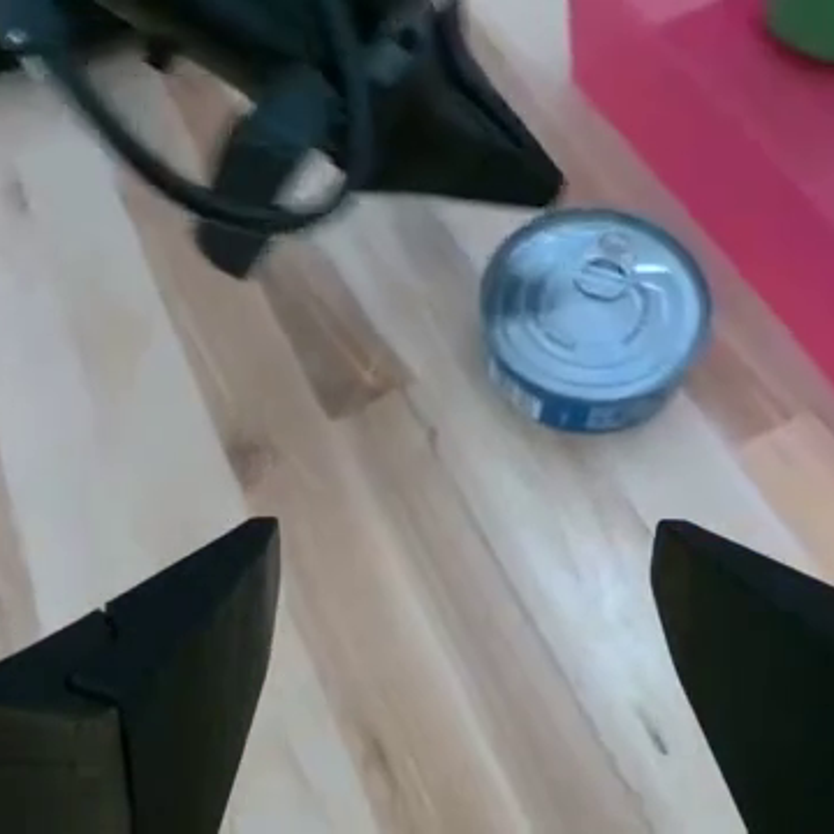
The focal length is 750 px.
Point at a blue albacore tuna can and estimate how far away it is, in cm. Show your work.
Location: (594, 281)
Endpoints: (485, 322), (707, 322)
Size in the image = 707 - 485 = 222 px
Physical size: about 7.7 cm
Distance from the camera = focal length * physical size / size in the image = 750 * 7.7 / 222 = 26.0 cm
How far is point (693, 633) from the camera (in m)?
0.093
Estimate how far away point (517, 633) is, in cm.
26.7
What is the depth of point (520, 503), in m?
0.287
